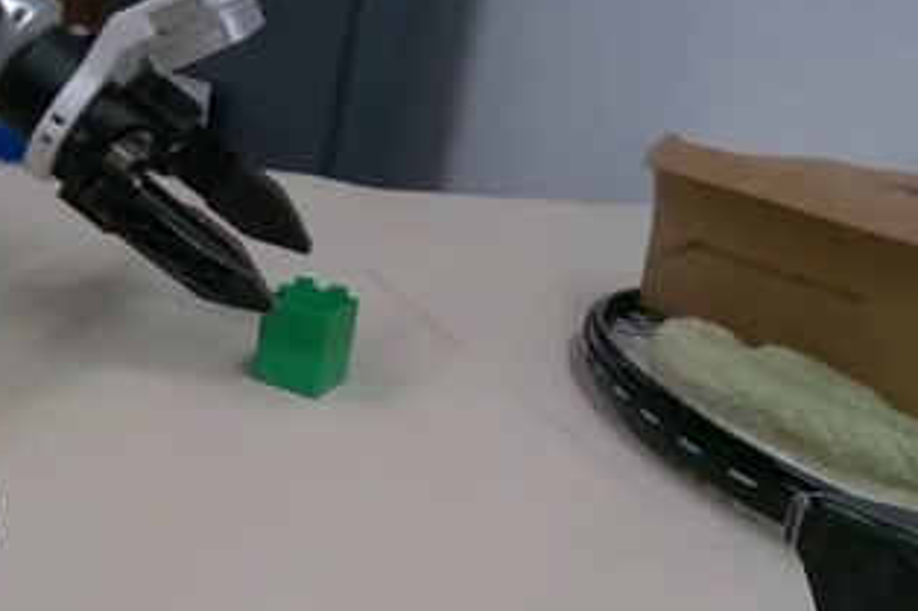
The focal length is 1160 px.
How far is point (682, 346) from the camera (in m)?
0.473
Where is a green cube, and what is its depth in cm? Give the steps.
Location: (308, 337)
Opposite edges: (293, 393), (320, 288)
Size in pixels = √((320 - 293)² + (393 - 288)²) = 108 px
Actual size ≈ 4.2 cm
Depth = focal length · actual size / size in pixels = 1160 · 4.2 / 108 = 45.1 cm
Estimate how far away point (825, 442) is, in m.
0.430
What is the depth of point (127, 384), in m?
0.439
